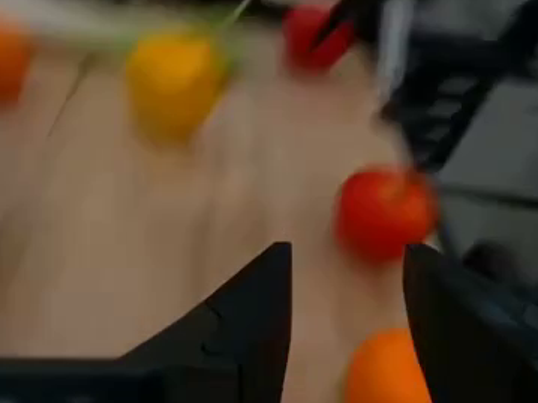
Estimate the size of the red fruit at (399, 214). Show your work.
Real span ≈ 7.6 cm
Opposite edges: (337, 214), (436, 214)
Span in pixels = 436 - 337 = 99 px
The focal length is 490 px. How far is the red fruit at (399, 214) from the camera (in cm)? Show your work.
Distance from the camera = focal length × real span / span in pixels = 490 × 7.6 / 99 = 37.6 cm
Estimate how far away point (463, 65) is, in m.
0.724
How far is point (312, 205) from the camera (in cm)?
42.8
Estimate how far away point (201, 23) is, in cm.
62.0
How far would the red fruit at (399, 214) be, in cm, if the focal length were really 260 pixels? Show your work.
Distance from the camera = focal length × real span / span in pixels = 260 × 7.6 / 99 = 20.0 cm
